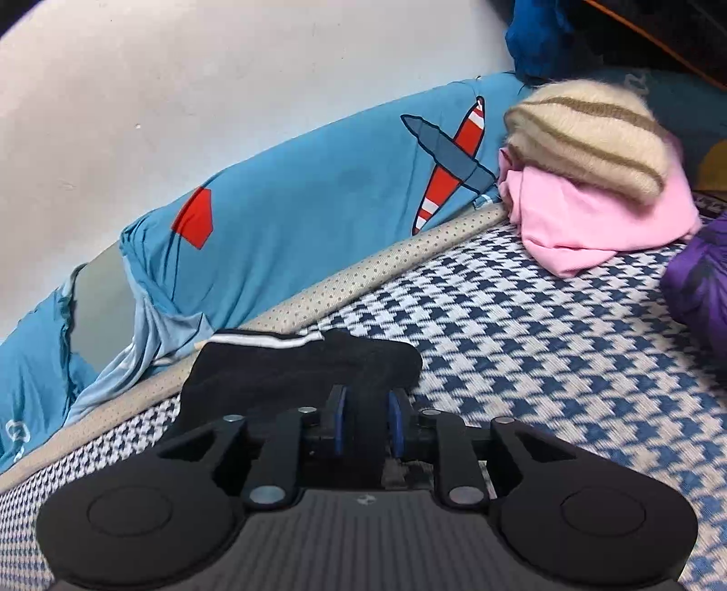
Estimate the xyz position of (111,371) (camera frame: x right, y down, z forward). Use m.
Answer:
(-0.308, 0.068, 0.323)

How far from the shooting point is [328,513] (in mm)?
52

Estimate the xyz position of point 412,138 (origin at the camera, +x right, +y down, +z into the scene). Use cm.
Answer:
(5.5, -20.6, 35.6)

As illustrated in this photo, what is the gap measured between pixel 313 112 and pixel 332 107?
0.025 m

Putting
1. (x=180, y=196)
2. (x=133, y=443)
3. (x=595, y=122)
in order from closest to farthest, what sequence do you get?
(x=595, y=122) < (x=133, y=443) < (x=180, y=196)

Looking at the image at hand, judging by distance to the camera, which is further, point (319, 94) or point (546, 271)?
point (319, 94)

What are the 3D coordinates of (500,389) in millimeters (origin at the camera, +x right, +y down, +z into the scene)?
(88, 48, 205)

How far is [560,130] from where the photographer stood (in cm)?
25.7

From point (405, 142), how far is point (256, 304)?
0.822ft

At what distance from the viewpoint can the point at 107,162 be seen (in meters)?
0.311

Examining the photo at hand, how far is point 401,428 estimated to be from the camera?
0.317ft

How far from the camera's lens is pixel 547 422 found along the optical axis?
0.574 feet

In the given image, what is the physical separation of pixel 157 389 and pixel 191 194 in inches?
8.65

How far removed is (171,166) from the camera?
1.135 feet

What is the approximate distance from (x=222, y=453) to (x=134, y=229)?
370 millimetres

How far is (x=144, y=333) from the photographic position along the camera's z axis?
0.318 m

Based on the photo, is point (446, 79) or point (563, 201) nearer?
point (563, 201)

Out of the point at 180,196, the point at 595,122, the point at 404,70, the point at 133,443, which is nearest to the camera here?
the point at 595,122

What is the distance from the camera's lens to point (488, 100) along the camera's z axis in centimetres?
36.1

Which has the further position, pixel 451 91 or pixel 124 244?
pixel 451 91

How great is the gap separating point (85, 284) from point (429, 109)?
0.470m

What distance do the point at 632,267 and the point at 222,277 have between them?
40.3cm

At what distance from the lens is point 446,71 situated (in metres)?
0.398
